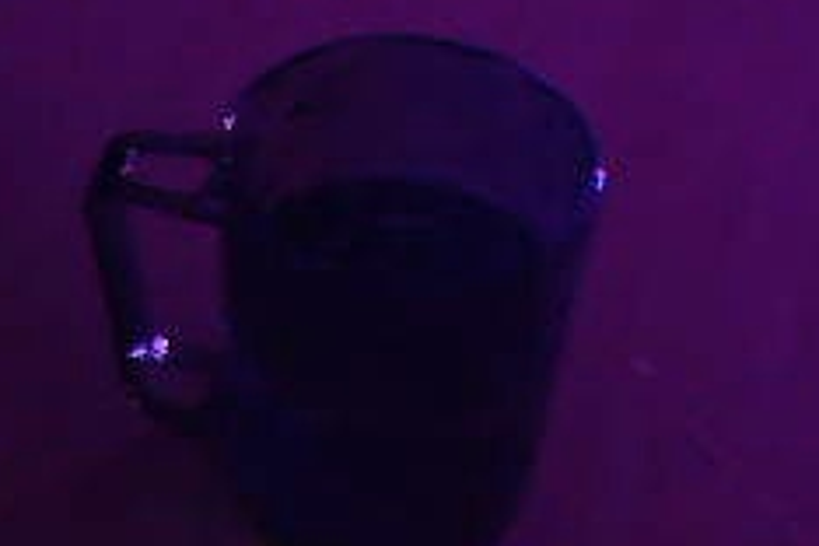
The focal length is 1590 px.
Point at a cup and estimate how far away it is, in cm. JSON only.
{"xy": [400, 190], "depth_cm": 35.9}
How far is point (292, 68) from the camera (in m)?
0.346
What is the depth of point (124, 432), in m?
0.390
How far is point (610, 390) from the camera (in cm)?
40.3
